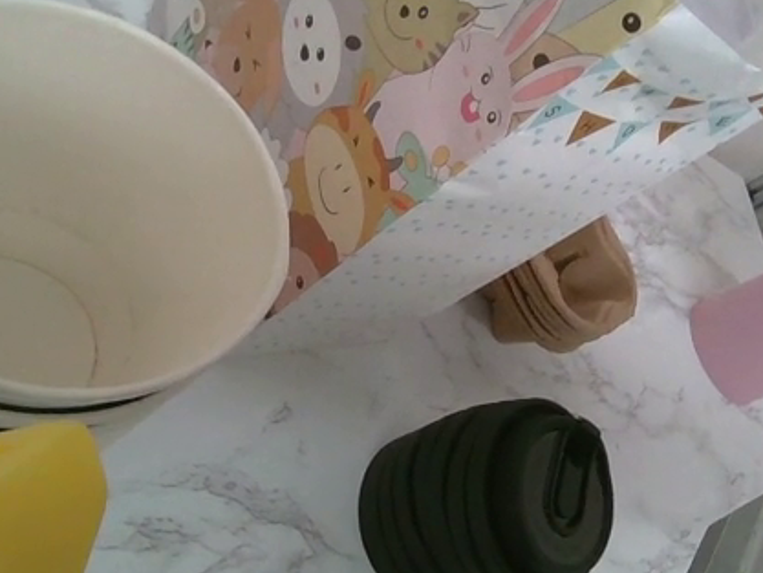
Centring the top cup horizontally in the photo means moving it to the right.
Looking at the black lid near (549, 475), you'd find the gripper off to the left in this shot.
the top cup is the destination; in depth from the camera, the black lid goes closer
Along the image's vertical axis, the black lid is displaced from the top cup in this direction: down.
